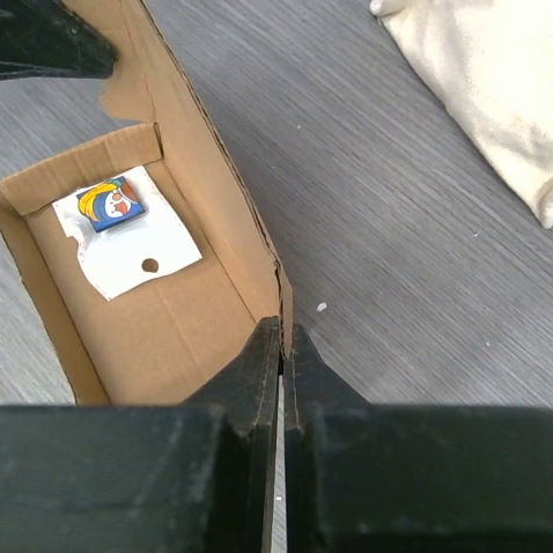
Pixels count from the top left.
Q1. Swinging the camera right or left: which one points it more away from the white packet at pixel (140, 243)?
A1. right

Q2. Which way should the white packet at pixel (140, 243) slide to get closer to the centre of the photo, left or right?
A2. right

